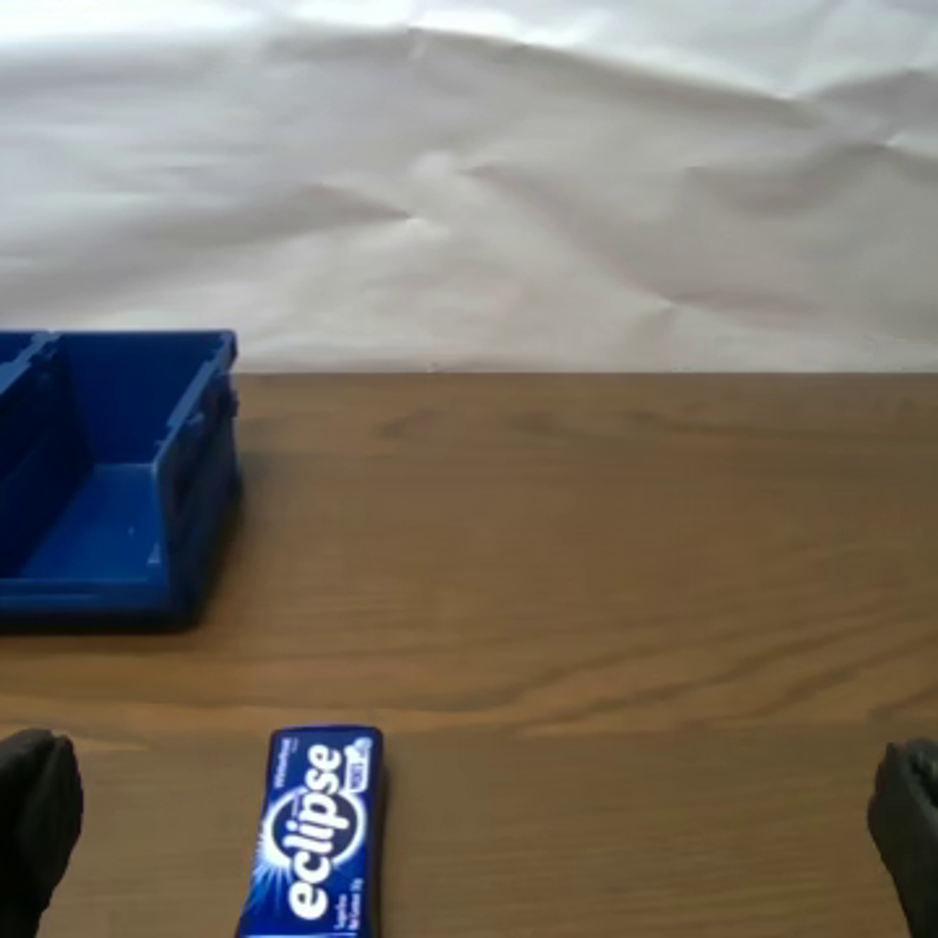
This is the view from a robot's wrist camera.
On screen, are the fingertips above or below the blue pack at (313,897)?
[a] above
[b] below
a
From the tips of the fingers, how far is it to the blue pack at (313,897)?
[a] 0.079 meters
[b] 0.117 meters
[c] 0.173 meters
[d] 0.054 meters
c
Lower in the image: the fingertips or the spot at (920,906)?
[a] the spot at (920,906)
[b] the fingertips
a
